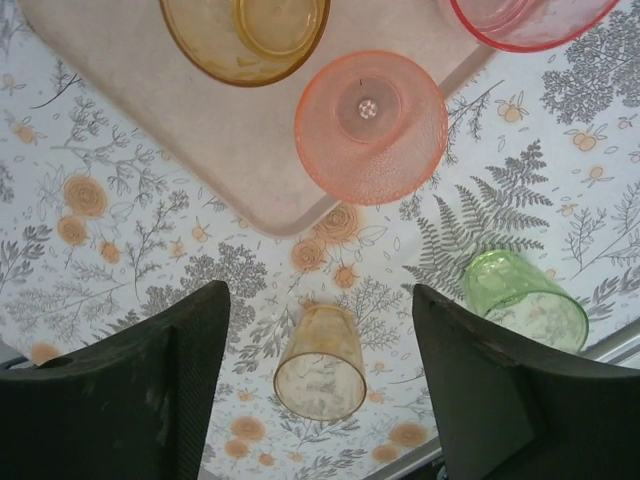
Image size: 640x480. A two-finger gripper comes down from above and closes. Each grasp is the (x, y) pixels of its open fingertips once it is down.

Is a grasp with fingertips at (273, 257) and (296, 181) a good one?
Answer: Yes

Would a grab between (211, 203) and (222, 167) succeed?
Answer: Yes

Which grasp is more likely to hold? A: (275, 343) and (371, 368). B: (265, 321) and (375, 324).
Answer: A

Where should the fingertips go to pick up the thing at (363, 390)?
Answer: [[272, 348], [375, 363]]

